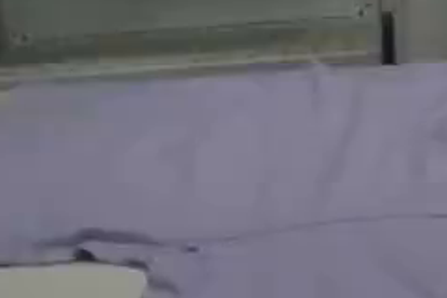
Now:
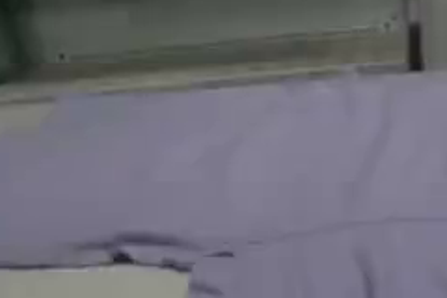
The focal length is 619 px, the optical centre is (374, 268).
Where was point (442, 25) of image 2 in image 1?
[415, 15]
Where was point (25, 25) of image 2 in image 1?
out of view
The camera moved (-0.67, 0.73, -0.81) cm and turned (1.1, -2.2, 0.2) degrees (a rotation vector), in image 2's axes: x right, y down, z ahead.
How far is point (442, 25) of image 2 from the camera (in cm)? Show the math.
Match in image 1: (415, 15)
Lens distortion: small
With the camera's turn undone = (415, 15) rotated by (-1.1, 2.2, -0.2) degrees = (438, 28)
Parallax in x = 438 - 442 = -4 px, too small to triangulate
Depth by eye ~ 148.5 cm
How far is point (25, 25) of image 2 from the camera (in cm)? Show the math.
Match in image 1: out of view, so can't triangulate
Depth by eye ~ 142.9 cm
